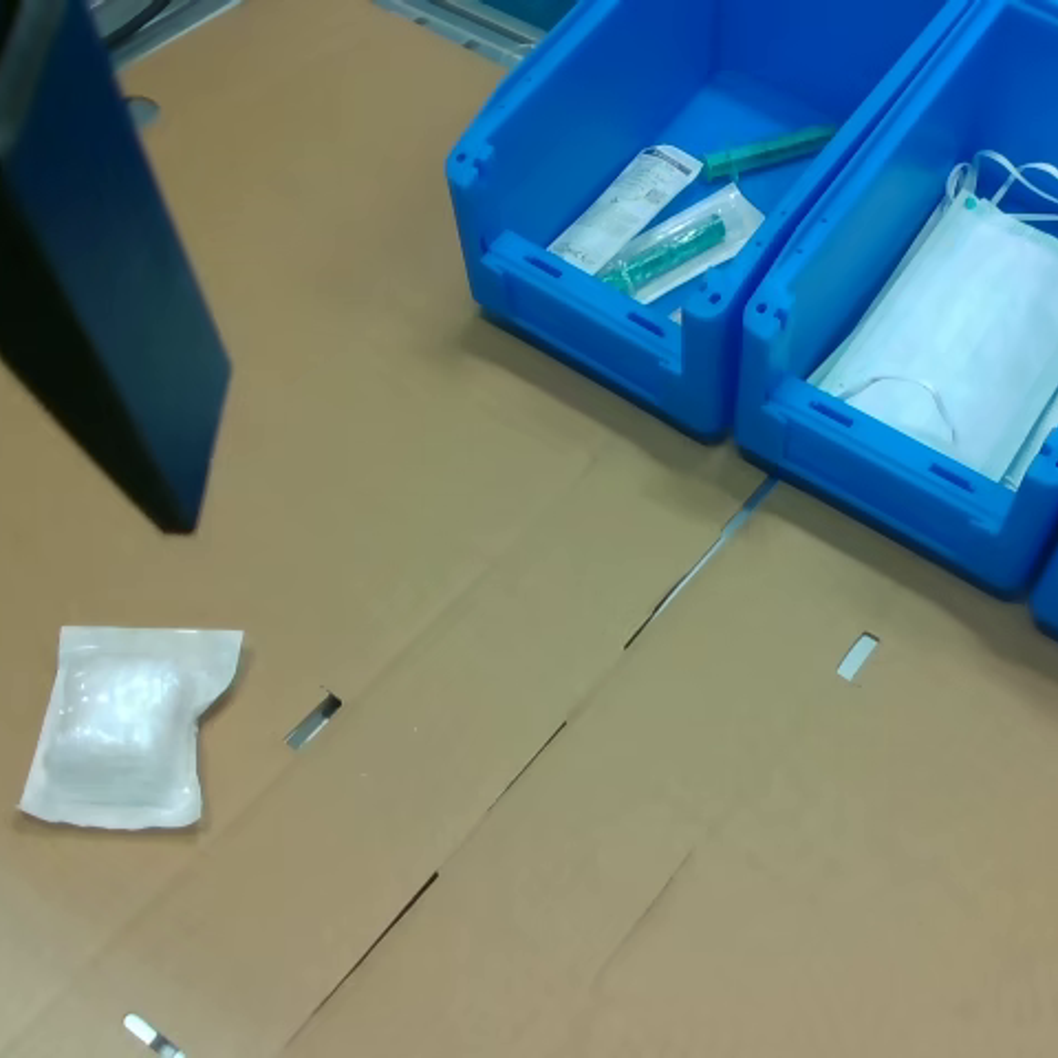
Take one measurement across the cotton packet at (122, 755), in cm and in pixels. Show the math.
Actual span ≈ 8.0 cm
Opposite edges: (106, 828), (153, 628)
Span in pixels = √((153 − 106)² + (828 − 628)²) = 205 px
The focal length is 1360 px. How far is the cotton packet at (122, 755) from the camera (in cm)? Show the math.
Distance = focal length × actual span ÷ span in pixels = 1360 × 8.0 ÷ 205 = 53.1 cm
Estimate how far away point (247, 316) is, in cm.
68.8
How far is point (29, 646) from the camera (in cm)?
56.0
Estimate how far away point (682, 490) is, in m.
0.642
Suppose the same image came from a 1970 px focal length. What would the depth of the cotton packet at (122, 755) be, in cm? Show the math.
Distance = focal length × actual span ÷ span in pixels = 1970 × 8.0 ÷ 205 = 76.9 cm
